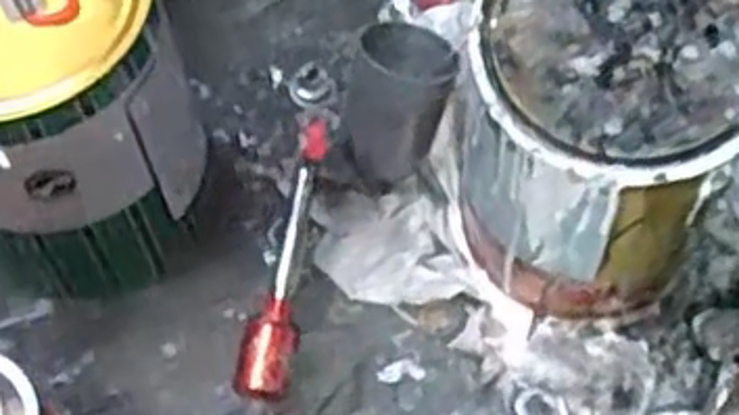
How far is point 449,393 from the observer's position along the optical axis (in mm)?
768

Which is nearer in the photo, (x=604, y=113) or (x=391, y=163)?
(x=604, y=113)

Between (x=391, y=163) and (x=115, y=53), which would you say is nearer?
(x=115, y=53)

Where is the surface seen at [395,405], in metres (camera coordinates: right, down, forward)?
(0.017, 0.125, 0.766)

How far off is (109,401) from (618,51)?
0.386 metres

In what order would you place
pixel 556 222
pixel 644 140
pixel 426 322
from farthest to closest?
pixel 426 322 > pixel 556 222 > pixel 644 140

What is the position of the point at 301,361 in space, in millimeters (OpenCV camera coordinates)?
(-43, 98, 767)

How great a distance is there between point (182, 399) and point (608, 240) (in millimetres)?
289

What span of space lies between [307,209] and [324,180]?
0.100ft

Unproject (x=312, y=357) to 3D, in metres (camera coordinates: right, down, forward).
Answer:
(-0.036, 0.096, 0.774)

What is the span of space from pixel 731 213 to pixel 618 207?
21.4 centimetres

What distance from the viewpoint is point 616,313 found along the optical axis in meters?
0.783

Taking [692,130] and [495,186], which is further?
[495,186]

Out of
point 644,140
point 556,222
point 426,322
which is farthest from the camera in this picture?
point 426,322

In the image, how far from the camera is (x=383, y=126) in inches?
31.26

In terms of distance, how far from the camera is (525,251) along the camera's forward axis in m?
0.724

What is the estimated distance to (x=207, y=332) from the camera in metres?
0.789

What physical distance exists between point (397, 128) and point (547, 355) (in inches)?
6.99

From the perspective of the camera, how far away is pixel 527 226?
2.286 feet

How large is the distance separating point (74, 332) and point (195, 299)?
8.2 cm

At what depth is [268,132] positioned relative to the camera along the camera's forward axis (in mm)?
888

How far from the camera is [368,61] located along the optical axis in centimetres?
77.8

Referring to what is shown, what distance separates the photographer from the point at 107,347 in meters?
0.792
